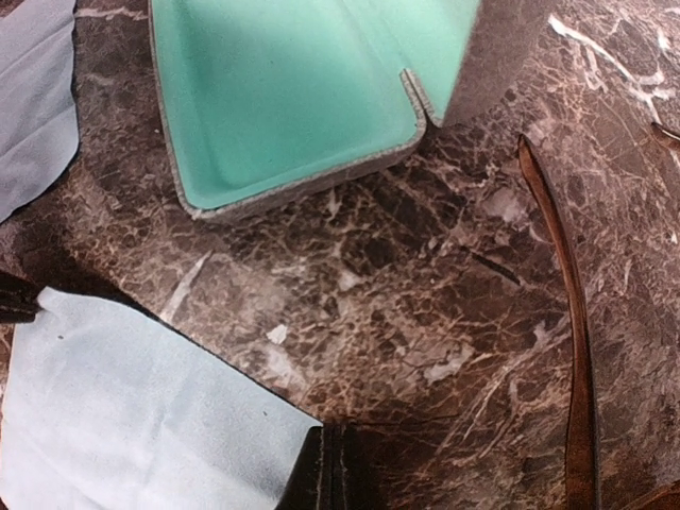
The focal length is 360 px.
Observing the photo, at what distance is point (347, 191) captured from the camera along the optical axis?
4.02 inches

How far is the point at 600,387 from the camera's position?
9.2cm

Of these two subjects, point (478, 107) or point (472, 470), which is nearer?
point (478, 107)

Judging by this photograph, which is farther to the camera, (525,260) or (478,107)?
(525,260)

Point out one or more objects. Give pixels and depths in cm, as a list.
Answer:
- pale blue cloth [118,415]: 9.9 cm

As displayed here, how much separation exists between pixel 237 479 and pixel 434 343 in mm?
73

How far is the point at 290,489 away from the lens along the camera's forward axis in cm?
6.2

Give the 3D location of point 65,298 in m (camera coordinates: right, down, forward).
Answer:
(-0.085, 0.014, 0.095)

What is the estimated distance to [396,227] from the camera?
3.96 inches

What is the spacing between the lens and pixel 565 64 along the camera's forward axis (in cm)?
10.2

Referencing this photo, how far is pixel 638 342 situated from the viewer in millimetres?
93

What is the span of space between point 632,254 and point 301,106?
0.121 meters

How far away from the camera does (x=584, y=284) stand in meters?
0.096

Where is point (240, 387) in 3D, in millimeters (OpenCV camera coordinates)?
(-26, 38, 99)

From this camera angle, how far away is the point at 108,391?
0.326ft

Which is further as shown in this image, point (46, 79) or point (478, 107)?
point (46, 79)

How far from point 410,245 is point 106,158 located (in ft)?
0.346

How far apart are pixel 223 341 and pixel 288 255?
0.031m
